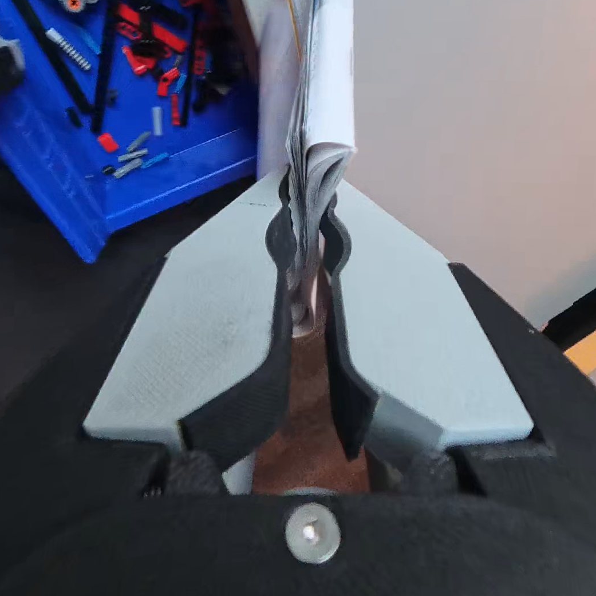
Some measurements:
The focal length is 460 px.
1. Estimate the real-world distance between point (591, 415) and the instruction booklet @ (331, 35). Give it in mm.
96 millimeters
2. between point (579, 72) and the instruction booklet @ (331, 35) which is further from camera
Point (579, 72)
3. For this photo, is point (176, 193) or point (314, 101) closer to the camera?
Point (314, 101)
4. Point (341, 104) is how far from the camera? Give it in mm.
103 millimeters
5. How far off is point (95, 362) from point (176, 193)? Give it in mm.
291 millimeters
